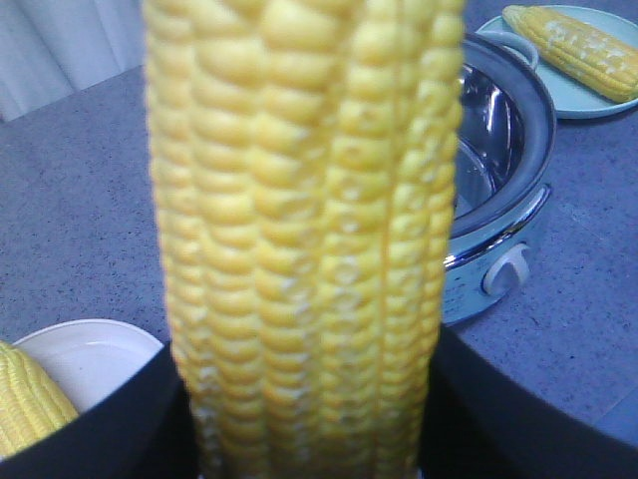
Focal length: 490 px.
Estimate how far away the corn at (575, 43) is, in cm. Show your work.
True span ≈ 5.2 cm
Opposite edges: (561, 69), (586, 24)
Span in pixels = √((586 − 561)² + (69 − 24)²) = 51 px
Distance = focal length × true span ÷ span in pixels = 490 × 5.2 ÷ 51 = 50.0 cm
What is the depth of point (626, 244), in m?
0.400
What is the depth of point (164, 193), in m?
0.076
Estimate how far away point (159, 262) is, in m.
0.445
